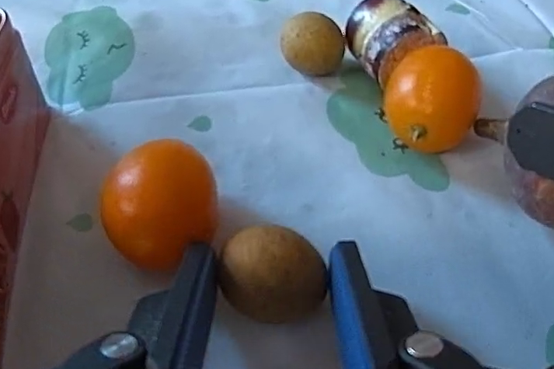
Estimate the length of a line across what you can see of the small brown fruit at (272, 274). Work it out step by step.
Actual size ~ 2.5 cm
Edge pixels: (272, 224), (272, 324)
Size in the image = 324 - 224 = 100 px
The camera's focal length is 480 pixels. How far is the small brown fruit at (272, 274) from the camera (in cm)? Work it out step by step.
Distance = focal length * actual size / size in the image = 480 * 2.5 / 100 = 12.0 cm
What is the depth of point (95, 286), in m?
0.129
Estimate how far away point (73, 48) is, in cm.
19.9
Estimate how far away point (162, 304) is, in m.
0.094
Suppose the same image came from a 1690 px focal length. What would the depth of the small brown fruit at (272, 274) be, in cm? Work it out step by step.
Distance = focal length * actual size / size in the image = 1690 * 2.5 / 100 = 42.2 cm
